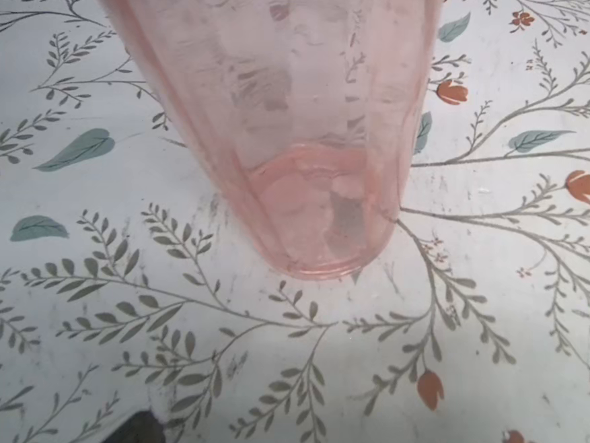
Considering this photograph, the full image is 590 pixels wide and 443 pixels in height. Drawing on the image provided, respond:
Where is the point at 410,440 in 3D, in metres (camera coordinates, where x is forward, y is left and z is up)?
(0.137, -0.036, -0.060)

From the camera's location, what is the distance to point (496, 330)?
5.81 inches

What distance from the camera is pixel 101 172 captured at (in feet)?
0.71

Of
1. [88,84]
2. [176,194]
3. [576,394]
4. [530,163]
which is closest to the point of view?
[576,394]

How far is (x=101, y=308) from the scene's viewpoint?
0.590ft

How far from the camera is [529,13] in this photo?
0.23 metres

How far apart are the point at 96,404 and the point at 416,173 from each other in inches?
5.30

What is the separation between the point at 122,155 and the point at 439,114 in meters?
0.14

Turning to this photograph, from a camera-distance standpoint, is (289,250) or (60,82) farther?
(60,82)

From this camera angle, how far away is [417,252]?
16.8 cm

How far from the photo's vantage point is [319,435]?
14.3 centimetres

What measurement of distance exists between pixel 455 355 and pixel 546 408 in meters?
0.03

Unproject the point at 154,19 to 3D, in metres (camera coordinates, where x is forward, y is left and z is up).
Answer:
(0.081, 0.023, 0.033)

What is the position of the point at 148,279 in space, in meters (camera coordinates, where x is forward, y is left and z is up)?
(0.183, 0.051, -0.019)

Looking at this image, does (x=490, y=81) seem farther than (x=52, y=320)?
Yes

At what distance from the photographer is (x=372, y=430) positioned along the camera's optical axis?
14.1 cm

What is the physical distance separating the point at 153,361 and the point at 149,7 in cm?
11.7

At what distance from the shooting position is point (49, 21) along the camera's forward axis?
287 mm

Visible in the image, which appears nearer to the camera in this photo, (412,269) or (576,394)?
(576,394)

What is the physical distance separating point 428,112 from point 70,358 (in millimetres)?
166

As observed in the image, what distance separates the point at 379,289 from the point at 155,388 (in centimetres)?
7.8

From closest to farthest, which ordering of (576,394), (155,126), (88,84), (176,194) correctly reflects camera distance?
1. (576,394)
2. (176,194)
3. (155,126)
4. (88,84)

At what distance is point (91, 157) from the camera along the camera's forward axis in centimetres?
22.2
